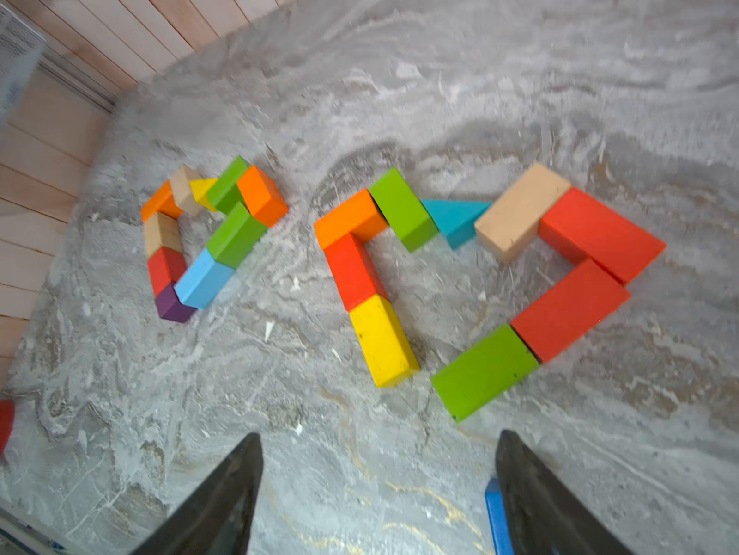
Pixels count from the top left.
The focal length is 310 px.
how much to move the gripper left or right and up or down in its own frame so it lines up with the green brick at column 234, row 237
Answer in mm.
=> left 161 mm; down 29 mm
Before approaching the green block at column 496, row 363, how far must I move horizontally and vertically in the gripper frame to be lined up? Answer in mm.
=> right 70 mm; down 45 mm
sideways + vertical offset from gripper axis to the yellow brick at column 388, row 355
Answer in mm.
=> right 3 mm; down 61 mm
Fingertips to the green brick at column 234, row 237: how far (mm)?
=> around 299 mm
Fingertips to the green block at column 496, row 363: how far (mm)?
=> around 121 mm
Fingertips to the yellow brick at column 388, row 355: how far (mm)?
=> around 128 mm
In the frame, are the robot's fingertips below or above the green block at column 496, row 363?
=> below
